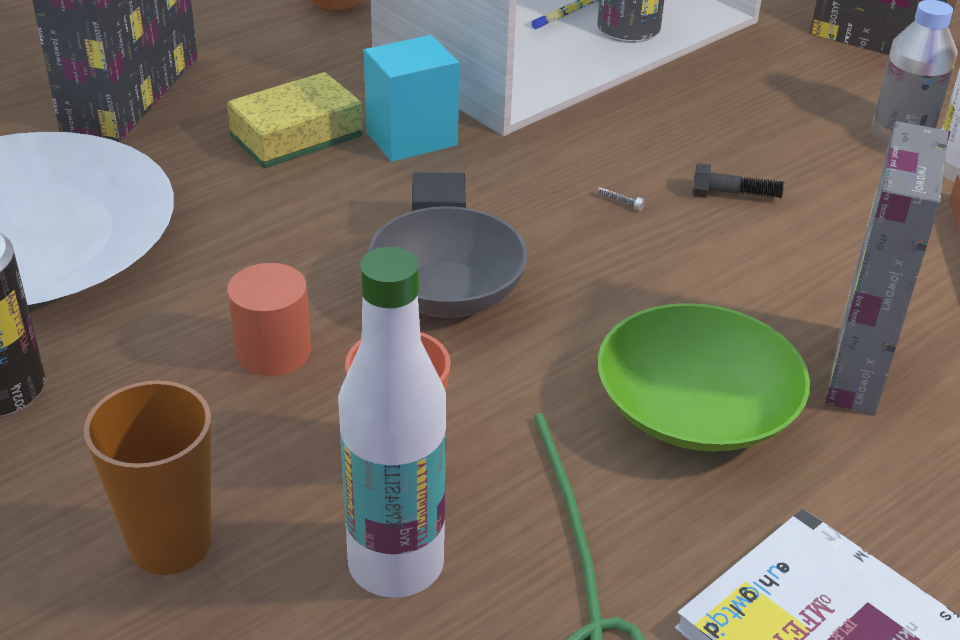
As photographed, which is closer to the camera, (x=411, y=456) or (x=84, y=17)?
(x=411, y=456)

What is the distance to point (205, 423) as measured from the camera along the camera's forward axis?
29.54 inches

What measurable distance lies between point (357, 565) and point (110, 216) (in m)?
0.444

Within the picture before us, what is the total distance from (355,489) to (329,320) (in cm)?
27.1

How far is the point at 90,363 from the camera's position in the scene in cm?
94.5

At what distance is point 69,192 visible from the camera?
3.629 feet

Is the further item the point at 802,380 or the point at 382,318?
the point at 802,380

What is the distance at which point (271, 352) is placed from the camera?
0.926 metres

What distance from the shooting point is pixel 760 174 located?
1.164m

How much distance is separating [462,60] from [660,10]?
246mm

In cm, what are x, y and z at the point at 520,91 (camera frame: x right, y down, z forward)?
(3.9, -22.0, 125.1)

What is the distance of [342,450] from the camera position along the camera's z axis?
737 millimetres

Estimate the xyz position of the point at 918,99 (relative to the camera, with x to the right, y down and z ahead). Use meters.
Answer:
(0.395, -0.199, 1.171)

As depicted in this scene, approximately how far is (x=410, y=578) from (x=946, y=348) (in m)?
0.464

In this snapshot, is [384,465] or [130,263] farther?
[130,263]

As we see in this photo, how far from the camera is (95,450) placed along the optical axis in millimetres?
731

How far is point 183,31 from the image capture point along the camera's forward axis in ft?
4.128
